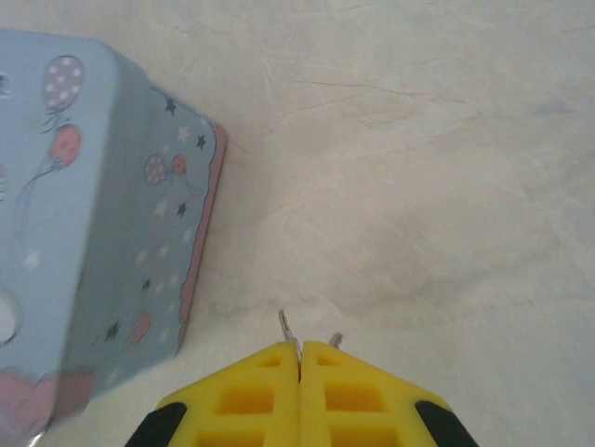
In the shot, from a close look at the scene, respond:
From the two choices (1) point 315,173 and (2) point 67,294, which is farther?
(1) point 315,173

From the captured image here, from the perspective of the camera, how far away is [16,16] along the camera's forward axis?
0.710 feet

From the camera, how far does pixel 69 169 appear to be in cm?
10.8

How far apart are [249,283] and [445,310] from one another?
0.288ft

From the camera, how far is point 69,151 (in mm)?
108

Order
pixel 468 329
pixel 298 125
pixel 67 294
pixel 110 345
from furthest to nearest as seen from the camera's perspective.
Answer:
pixel 298 125
pixel 468 329
pixel 110 345
pixel 67 294

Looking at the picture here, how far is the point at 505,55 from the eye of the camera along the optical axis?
14.9 centimetres

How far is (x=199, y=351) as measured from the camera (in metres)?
0.180

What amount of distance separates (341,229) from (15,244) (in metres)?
0.120

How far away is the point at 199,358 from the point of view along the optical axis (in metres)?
0.180

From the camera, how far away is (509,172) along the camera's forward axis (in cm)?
14.7

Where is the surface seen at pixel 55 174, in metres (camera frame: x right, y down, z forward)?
(-0.072, -0.015, 0.110)

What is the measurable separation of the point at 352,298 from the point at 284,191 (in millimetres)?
58

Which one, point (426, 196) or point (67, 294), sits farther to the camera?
point (426, 196)

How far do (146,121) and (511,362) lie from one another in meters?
0.164

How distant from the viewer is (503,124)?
148mm

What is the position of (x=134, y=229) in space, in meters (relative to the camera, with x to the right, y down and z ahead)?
(-0.055, 0.002, 0.126)
